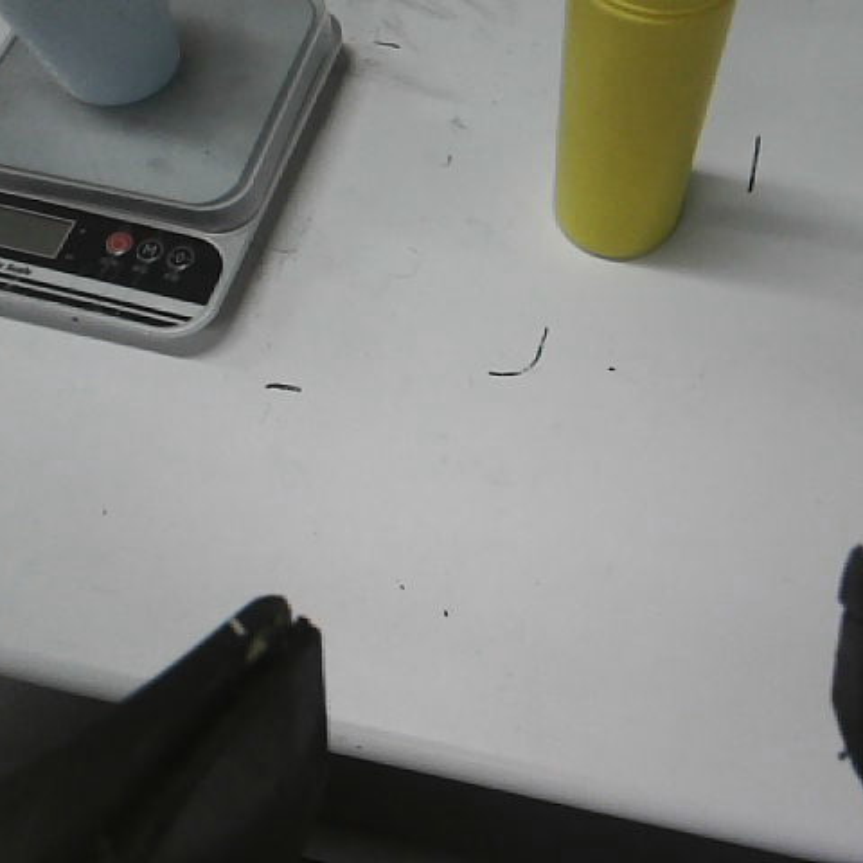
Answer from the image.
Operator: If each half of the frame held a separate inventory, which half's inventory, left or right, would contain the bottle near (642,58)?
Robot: right
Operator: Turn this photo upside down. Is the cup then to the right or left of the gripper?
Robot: right
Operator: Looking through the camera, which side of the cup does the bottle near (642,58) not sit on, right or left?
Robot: left
